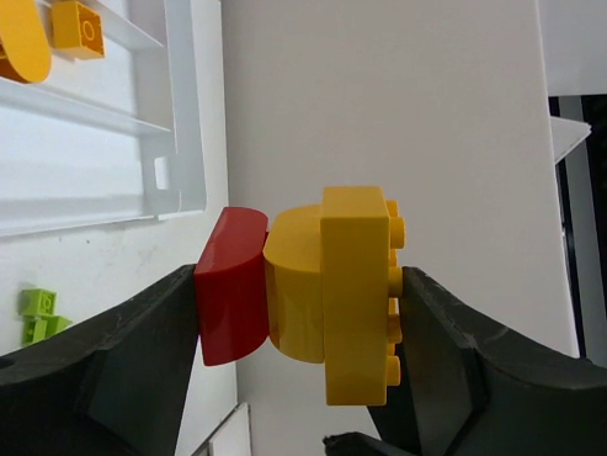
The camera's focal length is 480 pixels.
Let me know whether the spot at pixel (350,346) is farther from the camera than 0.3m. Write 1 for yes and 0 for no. 0
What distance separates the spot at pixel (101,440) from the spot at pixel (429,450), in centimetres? ~7.4cm
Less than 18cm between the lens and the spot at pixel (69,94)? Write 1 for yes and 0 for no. 0
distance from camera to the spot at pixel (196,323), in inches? ~5.5in
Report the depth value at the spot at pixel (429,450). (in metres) ~0.115m
